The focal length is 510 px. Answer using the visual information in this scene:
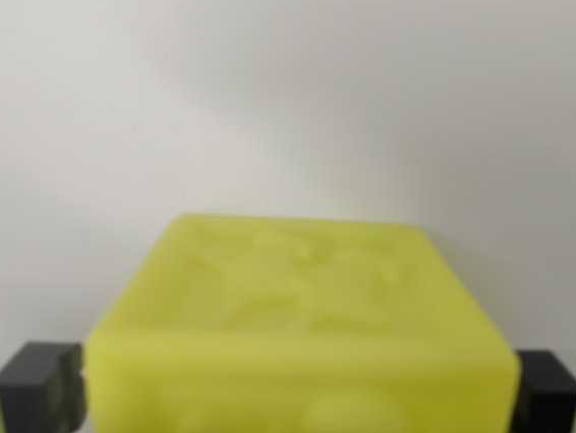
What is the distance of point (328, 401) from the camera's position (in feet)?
0.225

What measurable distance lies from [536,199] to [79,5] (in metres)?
0.102

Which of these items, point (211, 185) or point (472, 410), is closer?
point (472, 410)

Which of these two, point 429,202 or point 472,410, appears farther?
point 429,202

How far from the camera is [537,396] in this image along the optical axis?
9.0 cm

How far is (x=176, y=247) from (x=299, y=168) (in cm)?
3.1

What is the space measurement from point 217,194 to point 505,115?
6.2 centimetres

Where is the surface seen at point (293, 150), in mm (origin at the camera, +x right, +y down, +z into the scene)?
(1, -14, 109)

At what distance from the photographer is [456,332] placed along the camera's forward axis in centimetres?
7.2

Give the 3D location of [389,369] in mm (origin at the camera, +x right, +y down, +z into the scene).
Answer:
(13, 20, 67)

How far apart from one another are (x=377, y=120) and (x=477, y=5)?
1.13 inches

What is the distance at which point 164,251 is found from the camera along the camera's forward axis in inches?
3.72

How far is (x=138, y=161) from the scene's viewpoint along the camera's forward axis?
11.0cm

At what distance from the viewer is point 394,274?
89mm

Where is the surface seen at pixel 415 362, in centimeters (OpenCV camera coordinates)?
(1.7, 1.9, 6.7)

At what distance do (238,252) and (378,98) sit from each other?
0.140ft

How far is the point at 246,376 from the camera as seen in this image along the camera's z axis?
0.067 m

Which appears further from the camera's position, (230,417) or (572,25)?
(572,25)

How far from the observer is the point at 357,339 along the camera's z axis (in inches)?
2.72

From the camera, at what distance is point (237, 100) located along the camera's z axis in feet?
0.350

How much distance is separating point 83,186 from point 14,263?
0.081ft
